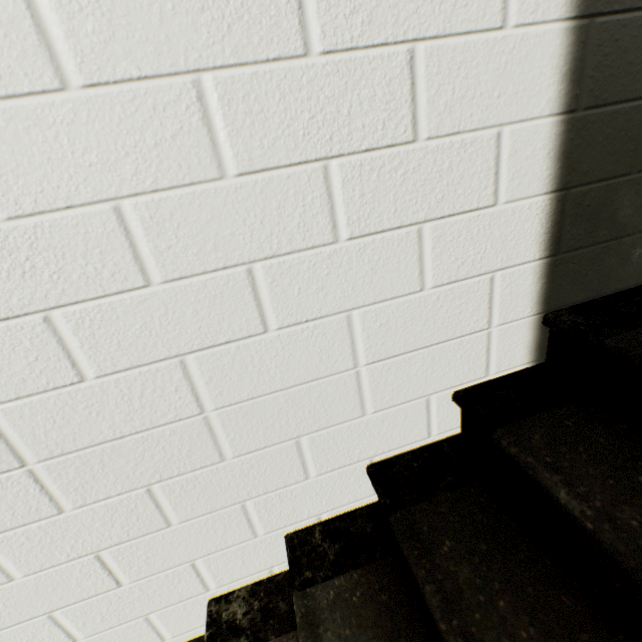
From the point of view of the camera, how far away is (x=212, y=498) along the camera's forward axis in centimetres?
90

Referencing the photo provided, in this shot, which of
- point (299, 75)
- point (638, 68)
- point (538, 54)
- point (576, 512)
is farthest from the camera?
point (638, 68)

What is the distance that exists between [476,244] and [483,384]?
0.43 metres

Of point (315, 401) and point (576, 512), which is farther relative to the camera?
point (315, 401)

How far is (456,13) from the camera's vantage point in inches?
23.7

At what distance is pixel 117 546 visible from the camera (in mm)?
880

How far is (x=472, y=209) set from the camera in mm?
759

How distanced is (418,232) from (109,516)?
3.48 feet

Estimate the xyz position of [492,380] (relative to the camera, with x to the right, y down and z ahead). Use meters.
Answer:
(0.52, 0.18, 0.98)

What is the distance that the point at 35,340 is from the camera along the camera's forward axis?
638mm

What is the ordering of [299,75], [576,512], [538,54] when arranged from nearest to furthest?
[299,75] < [576,512] < [538,54]

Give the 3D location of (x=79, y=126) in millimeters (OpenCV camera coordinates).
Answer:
(-400, -322, 533)

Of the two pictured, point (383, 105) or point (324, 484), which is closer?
point (383, 105)

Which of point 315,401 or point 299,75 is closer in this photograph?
point 299,75

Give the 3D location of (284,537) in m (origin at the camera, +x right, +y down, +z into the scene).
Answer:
(-0.12, 0.69, 1.02)

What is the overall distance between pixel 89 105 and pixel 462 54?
0.69 metres

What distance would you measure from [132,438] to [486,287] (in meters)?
0.97

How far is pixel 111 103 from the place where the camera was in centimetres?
53

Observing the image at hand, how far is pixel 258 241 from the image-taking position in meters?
0.67

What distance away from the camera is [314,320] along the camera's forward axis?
769 mm

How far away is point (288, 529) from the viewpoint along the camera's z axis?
102 cm

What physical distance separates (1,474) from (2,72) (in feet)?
2.62

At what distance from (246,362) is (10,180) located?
53 cm
